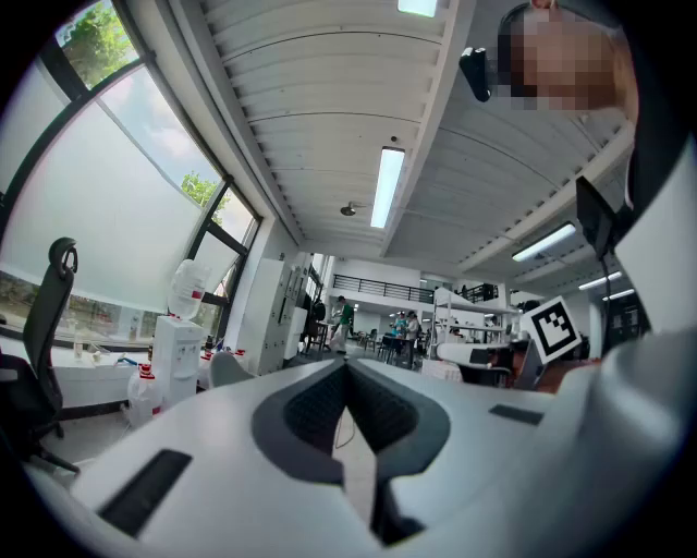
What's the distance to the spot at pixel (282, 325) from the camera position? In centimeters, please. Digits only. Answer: 250.4
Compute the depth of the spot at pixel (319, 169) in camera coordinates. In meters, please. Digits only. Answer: 1.811
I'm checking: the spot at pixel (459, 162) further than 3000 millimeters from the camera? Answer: No
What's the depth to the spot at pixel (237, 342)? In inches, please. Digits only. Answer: 77.8
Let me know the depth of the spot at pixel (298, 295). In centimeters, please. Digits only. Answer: 314.3
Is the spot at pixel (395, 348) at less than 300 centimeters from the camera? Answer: No
